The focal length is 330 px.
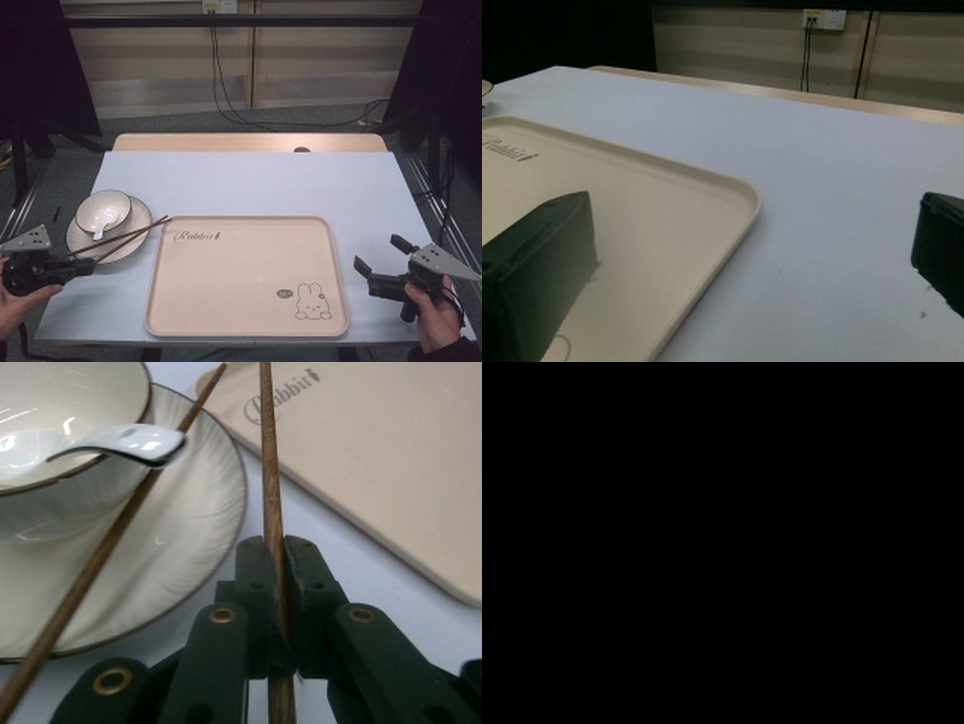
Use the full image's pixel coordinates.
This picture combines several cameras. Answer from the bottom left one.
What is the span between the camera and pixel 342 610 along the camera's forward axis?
73 mm

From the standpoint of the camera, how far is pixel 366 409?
281 mm

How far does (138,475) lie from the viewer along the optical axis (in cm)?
14.8

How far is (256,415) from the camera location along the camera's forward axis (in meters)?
0.256

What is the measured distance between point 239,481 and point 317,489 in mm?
62

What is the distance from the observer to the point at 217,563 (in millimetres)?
150

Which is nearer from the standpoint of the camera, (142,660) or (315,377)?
(142,660)

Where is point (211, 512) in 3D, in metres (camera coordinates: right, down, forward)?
(-0.017, -0.018, 0.189)

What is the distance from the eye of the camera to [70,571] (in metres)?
0.166

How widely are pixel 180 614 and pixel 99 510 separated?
0.064m

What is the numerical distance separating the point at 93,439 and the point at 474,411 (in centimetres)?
34.3

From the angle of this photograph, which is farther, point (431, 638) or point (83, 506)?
point (431, 638)

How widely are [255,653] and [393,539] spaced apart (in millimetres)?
155

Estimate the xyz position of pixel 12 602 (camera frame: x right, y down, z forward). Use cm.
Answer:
(-10.7, 2.8, 15.3)

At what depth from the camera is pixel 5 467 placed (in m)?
0.165

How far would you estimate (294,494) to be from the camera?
221 mm
